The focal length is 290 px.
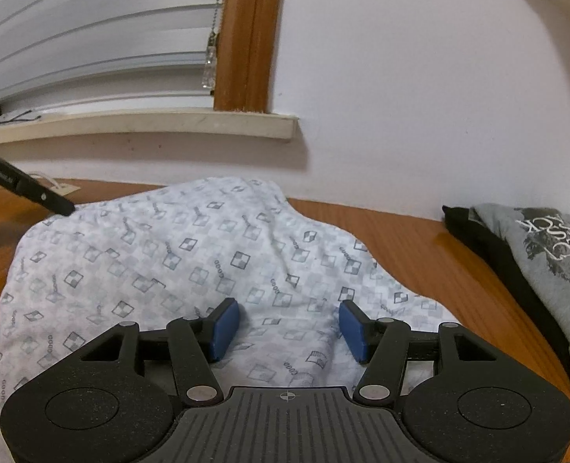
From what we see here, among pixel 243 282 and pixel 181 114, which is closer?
pixel 243 282

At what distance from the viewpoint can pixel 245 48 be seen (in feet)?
1.05

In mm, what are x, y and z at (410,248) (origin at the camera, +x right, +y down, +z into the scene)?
(139, 19, 305)

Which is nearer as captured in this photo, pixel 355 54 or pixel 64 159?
pixel 355 54

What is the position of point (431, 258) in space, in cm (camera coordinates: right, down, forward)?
(15.8, 2.8, 28.9)

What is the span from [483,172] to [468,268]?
0.607 ft

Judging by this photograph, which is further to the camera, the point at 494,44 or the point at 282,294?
the point at 494,44

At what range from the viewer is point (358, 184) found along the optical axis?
39.4 centimetres

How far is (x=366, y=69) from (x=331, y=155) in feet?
0.42

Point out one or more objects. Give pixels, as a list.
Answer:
- white patterned garment (157,258)

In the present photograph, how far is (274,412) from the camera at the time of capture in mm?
50

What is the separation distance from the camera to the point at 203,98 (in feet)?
1.48

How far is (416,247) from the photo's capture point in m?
0.31

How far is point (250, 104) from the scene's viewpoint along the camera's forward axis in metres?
0.35

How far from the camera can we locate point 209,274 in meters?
0.14

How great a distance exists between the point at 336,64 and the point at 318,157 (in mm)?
131

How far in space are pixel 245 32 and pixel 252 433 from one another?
39.8 centimetres

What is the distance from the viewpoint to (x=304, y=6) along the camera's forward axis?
30.5 centimetres
